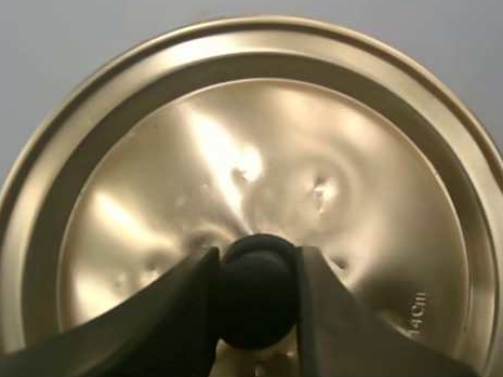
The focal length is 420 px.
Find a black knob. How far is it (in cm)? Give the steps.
Position in the image: (255, 306)
Edge pixels: (254, 234), (254, 349)
Span in the image = 349 - 234 = 115 px
Actual span ≈ 3.2 cm
Depth = focal length * actual span / span in the image = 420 * 3.2 / 115 = 11.7 cm
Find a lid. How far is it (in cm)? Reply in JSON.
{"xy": [274, 148], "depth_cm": 14.0}
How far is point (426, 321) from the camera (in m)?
0.136
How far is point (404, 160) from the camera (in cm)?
14.0
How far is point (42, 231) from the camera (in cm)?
13.4
